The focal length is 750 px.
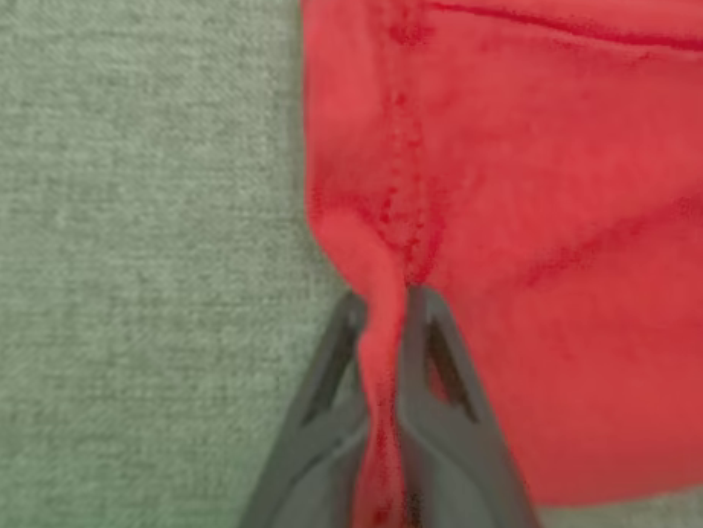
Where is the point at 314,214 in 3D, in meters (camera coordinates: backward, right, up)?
(-0.106, -0.005, 0.007)

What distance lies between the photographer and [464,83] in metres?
0.12

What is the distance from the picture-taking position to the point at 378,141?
10.7cm

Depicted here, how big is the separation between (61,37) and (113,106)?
0.01m

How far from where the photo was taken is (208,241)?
0.11 meters

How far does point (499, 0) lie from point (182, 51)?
5.0 centimetres

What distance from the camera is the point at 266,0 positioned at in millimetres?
120

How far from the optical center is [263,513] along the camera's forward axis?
2.84 inches

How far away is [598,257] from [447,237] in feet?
0.07

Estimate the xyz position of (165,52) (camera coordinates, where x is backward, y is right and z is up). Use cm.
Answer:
(-11.6, -2.8, 3.3)

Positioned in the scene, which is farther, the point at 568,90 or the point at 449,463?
the point at 568,90

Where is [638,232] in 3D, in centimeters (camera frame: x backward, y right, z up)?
(-11.0, 4.3, 0.5)

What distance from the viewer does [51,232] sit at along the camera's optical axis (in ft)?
0.35

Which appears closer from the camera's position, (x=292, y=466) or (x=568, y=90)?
(x=292, y=466)

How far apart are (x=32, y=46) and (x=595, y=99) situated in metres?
0.09

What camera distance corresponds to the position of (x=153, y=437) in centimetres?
10.0

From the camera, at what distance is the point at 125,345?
0.338 ft

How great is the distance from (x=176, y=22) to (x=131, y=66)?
0.01m

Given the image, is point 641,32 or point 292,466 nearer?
point 292,466

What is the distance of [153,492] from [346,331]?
0.03 metres

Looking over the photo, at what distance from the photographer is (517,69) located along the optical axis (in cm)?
11.7
